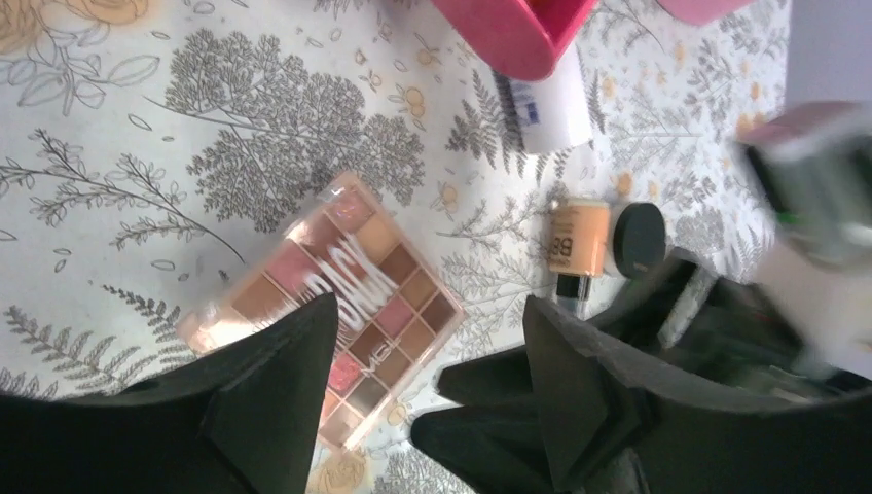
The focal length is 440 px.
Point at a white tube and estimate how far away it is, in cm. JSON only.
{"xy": [552, 98], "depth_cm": 26.2}
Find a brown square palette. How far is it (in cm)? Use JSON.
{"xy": [347, 254], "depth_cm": 22.5}
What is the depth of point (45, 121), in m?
0.164
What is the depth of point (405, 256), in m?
0.244
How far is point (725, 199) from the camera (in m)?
0.482
